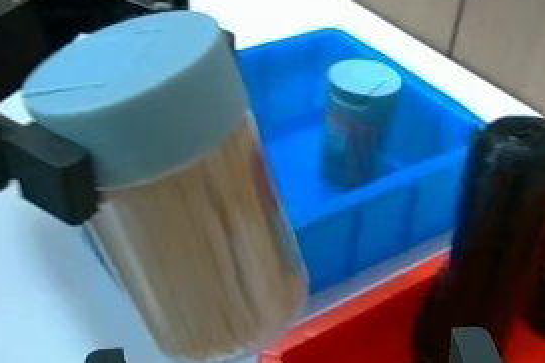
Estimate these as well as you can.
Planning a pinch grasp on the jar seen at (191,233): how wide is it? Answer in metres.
0.045m.
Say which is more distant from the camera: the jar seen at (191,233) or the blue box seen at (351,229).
The blue box.
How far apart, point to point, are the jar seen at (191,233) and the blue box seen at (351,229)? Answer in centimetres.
28.8cm.
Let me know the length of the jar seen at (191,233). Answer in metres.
0.089m.
